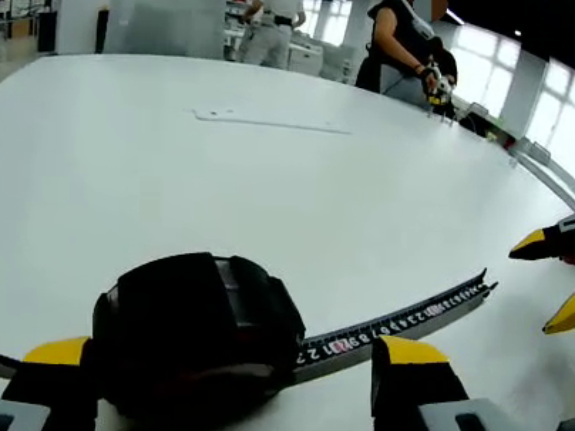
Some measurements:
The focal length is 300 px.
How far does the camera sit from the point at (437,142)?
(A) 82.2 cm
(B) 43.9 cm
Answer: (A)
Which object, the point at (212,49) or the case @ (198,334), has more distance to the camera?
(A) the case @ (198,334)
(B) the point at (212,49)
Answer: (B)
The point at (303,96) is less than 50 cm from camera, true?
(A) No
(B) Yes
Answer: (A)
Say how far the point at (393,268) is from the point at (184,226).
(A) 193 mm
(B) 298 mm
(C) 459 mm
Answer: (A)
